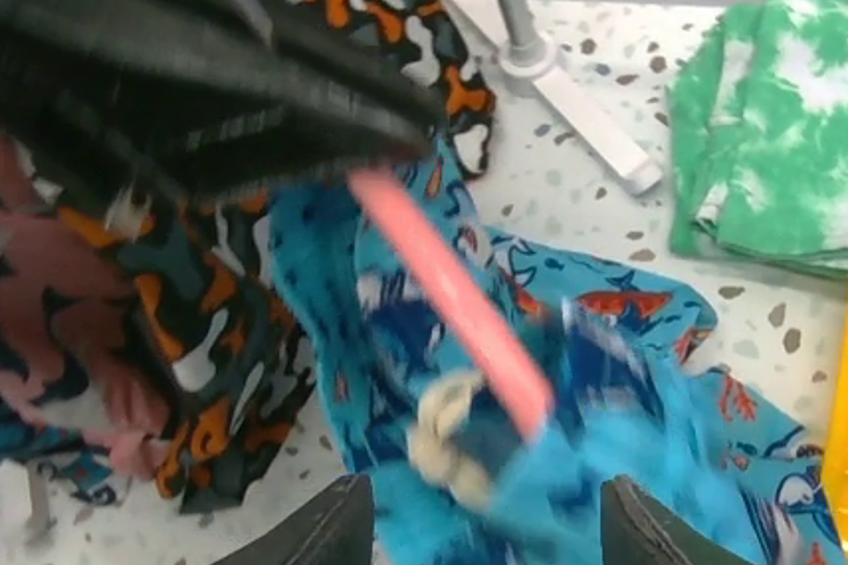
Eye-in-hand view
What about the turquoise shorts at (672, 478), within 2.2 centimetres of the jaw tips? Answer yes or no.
No
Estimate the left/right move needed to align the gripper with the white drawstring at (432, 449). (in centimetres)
1.9 centimetres left
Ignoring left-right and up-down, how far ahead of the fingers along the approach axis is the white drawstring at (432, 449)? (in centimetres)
8.5 centimetres
